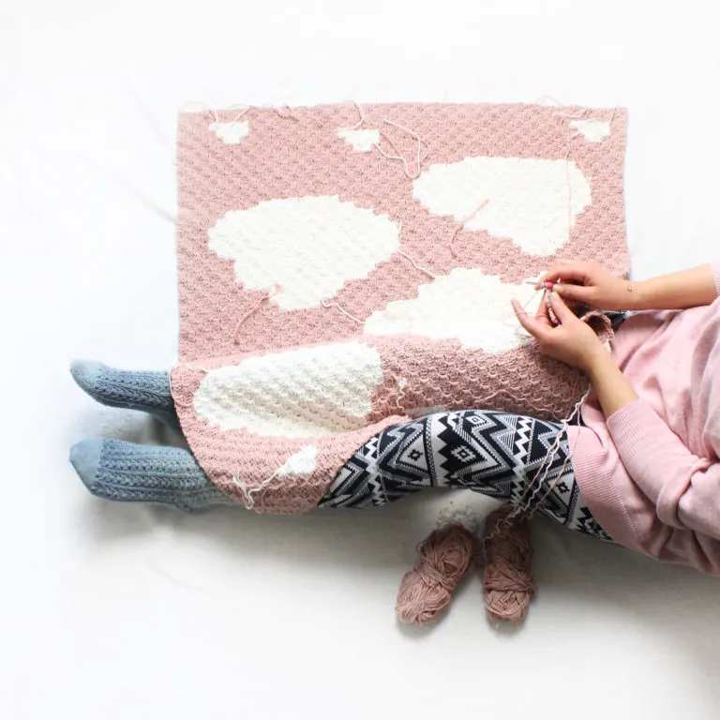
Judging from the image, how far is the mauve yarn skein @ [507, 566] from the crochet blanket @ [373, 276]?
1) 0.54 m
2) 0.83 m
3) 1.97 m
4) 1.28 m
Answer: 1
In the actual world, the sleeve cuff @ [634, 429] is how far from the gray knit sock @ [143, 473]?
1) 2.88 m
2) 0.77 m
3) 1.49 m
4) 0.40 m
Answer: 2
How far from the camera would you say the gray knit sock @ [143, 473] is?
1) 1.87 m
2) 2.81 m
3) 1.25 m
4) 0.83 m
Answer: 1
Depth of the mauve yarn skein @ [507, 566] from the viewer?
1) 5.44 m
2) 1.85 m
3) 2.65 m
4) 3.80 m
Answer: 2
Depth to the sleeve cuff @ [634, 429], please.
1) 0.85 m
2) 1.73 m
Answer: 2
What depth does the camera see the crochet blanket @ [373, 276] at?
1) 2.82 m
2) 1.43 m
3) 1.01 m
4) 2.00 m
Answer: 4
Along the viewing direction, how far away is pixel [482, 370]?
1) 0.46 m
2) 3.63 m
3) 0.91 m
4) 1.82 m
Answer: 4
